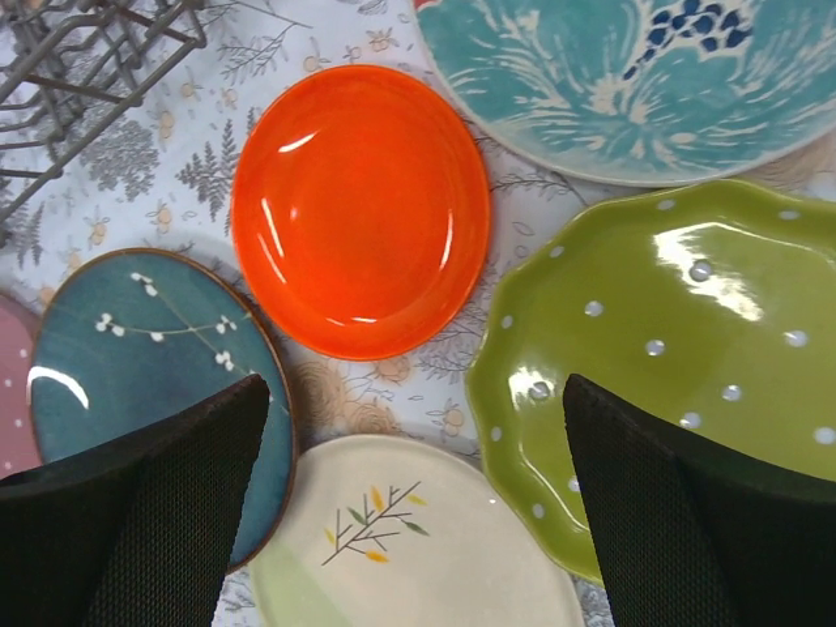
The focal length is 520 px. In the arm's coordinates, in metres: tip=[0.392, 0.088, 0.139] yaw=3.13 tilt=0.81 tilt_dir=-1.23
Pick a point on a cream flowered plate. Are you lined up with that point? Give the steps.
Cream flowered plate: pixel (396, 534)
Going straight down, the gripper lands at: (489, 333)
Offset right in the image ~ -0.057 m
Offset up in the image ~ -0.126 m
Image right, in the arm's axes = (cos(yaw), sin(yaw)) = (cos(3.13), sin(3.13)) = (-1.000, 0.012)
Image up, in the arm's axes = (-sin(yaw), cos(yaw)) = (-0.012, -1.000)
Move = offset right * image right + offset up * image up = -0.057 * (-1.000, 0.012) + (-0.126) * (-0.012, -1.000) = (0.059, 0.125) m
New position = tip + move = (0.392, 0.088) + (0.059, 0.125) = (0.451, 0.213) m
Length of the move = sqrt(0.059**2 + 0.125**2) = 0.138 m
Lined up (within 0.02 m)? 0.138 >= 0.02, so no
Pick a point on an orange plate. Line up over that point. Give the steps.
Orange plate: pixel (361, 203)
Going straight down, the gripper lands at: (489, 333)
Offset right in the image ~ -0.074 m
Offset up in the image ~ 0.064 m
Image right, in the arm's axes = (cos(yaw), sin(yaw)) = (cos(3.13), sin(3.13)) = (-1.000, 0.012)
Image up, in the arm's axes = (-sin(yaw), cos(yaw)) = (-0.012, -1.000)
Move = offset right * image right + offset up * image up = -0.074 * (-1.000, 0.012) + 0.064 * (-0.012, -1.000) = (0.073, -0.065) m
New position = tip + move = (0.392, 0.088) + (0.073, -0.065) = (0.465, 0.023) m
Length of the move = sqrt(0.073**2 + (-0.065)**2) = 0.098 m
Lined up to begin with (within 0.02 m)? 0.098 >= 0.02, so no
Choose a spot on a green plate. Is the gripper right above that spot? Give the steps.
Green plate: pixel (689, 299)
Going straight down, the gripper lands at: (489, 333)
Offset right in the image ~ 0.087 m
Offset up in the image ~ 0.018 m
Image right, in the arm's axes = (cos(yaw), sin(yaw)) = (cos(3.13), sin(3.13)) = (-1.000, 0.012)
Image up, in the arm's axes = (-sin(yaw), cos(yaw)) = (-0.012, -1.000)
Move = offset right * image right + offset up * image up = 0.087 * (-1.000, 0.012) + 0.018 * (-0.012, -1.000) = (-0.087, -0.017) m
New position = tip + move = (0.392, 0.088) + (-0.087, -0.017) = (0.305, 0.071) m
Length of the move = sqrt((-0.087)**2 + (-0.017)**2) = 0.089 m
Lined up (within 0.02 m)? 0.089 >= 0.02, so no
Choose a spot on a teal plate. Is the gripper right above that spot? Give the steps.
Teal plate: pixel (146, 333)
Going straight down, the gripper lands at: (489, 333)
Offset right in the image ~ -0.232 m
Offset up in the image ~ -0.016 m
Image right, in the arm's axes = (cos(yaw), sin(yaw)) = (cos(3.13), sin(3.13)) = (-1.000, 0.012)
Image up, in the arm's axes = (-sin(yaw), cos(yaw)) = (-0.012, -1.000)
Move = offset right * image right + offset up * image up = -0.232 * (-1.000, 0.012) + (-0.016) * (-0.012, -1.000) = (0.232, 0.013) m
New position = tip + move = (0.392, 0.088) + (0.232, 0.013) = (0.624, 0.101) m
Length of the move = sqrt(0.232**2 + 0.013**2) = 0.232 m
Lined up (within 0.02 m)? 0.232 >= 0.02, so no
